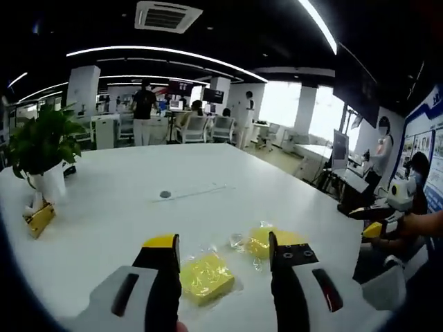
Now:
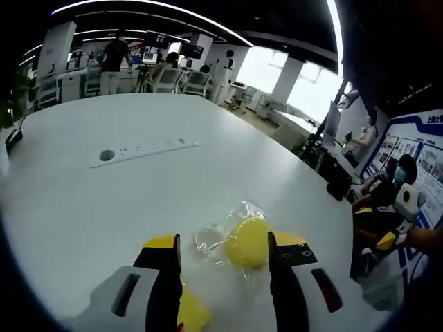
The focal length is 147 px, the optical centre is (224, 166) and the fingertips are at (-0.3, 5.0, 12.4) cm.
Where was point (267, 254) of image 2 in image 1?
[268, 254]
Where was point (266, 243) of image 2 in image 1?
[268, 244]
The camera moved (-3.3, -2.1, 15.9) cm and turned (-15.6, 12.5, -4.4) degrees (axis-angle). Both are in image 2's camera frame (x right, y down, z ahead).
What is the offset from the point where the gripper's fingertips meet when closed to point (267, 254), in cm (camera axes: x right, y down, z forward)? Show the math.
Match in image 1: (268, 254)
Lens distortion: too large to triangulate
Depth by eye ≈ 17.4 cm
Right of the camera ≈ 6.1 cm
Down from the camera ≈ 12.5 cm
From the fingertips = (right, down, depth) − fingertips = (6.1, 12.5, 17.4) − (-0.3, 5.0, 12.4) = (6.4, 7.5, 5.0) cm
Between the fingers? no
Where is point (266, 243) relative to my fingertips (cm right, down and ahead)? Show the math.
Match in image 1: (268, 244)
Lens distortion: too large to triangulate
Depth by eye ≈ 18.6 cm
Right of the camera ≈ 6.2 cm
Down from the camera ≈ 11.3 cm
From the fingertips = (right, down, depth) − fingertips = (6.2, 11.3, 18.6) − (-0.3, 5.0, 12.4) = (6.5, 6.3, 6.2) cm
Between the fingers? no
